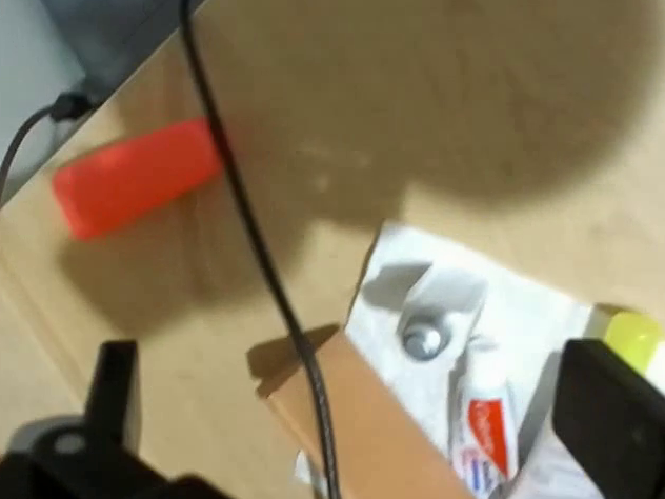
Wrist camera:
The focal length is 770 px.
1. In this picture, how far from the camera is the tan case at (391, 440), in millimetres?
417 mm
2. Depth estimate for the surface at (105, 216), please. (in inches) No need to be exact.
17 in
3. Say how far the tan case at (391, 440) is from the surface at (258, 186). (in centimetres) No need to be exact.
16 cm
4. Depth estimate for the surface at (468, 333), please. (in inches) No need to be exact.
16 in
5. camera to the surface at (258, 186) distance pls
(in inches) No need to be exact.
17 in
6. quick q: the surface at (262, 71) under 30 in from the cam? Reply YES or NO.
YES
